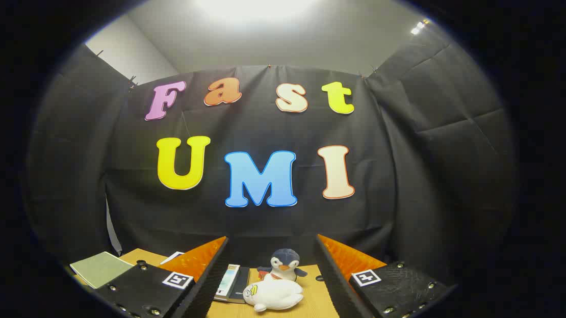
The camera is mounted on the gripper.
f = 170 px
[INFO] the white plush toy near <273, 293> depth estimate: 33.1 centimeters
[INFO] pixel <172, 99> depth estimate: 87.8 centimeters
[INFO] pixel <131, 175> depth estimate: 72.1 centimeters
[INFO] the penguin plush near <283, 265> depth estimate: 43.6 centimeters
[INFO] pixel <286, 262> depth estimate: 44.0 centimeters
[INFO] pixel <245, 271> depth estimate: 54.6 centimeters
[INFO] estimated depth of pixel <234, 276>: 45.8 centimeters
